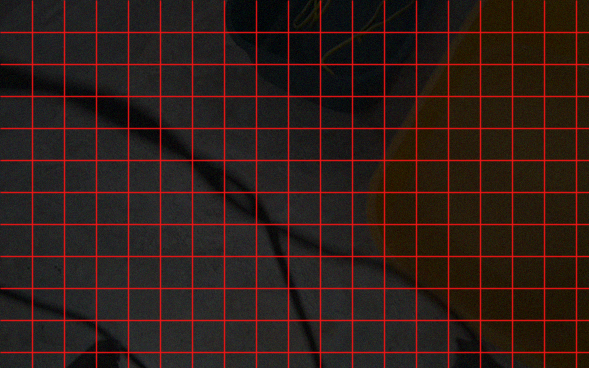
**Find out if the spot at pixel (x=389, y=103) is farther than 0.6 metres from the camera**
no

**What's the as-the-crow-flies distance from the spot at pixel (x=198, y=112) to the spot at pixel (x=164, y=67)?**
roughly 0.076 metres

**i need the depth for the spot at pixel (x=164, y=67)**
Around 0.375 metres.

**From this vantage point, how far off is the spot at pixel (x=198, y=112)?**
It's about 0.347 metres away.

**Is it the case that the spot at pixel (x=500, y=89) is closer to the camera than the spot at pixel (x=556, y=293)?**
no

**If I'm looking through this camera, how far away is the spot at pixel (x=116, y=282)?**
0.302 metres from the camera.

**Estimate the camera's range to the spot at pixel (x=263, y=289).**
About 0.280 metres from the camera.

